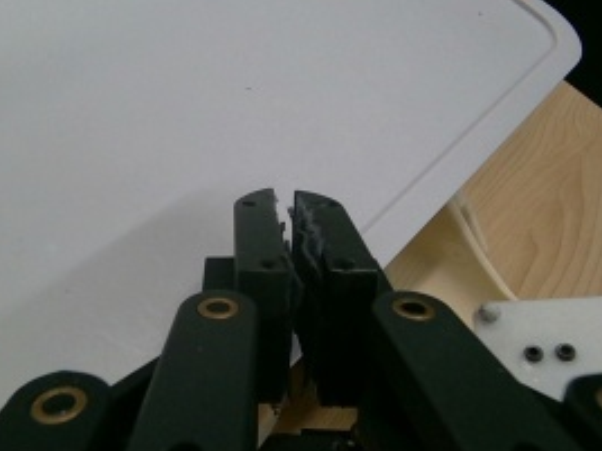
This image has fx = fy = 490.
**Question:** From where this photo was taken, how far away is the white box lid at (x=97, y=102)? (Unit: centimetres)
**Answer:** 11.9

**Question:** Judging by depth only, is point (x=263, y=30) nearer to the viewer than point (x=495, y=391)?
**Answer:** no

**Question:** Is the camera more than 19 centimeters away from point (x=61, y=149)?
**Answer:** no

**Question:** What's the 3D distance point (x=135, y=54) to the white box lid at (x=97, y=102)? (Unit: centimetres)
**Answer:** 2.0

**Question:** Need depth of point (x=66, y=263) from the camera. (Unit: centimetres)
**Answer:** 9.6

